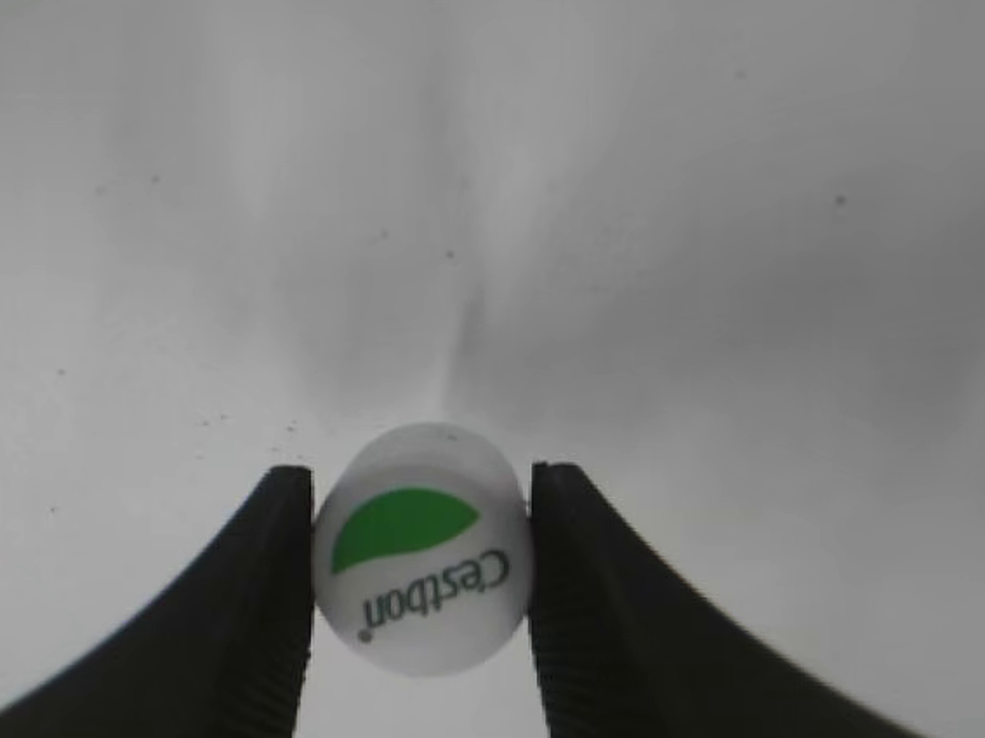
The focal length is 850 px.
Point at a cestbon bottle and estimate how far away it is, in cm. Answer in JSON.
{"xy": [423, 549], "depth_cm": 10.4}
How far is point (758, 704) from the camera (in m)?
0.07
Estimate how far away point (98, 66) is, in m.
0.12
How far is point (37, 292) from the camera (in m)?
0.13
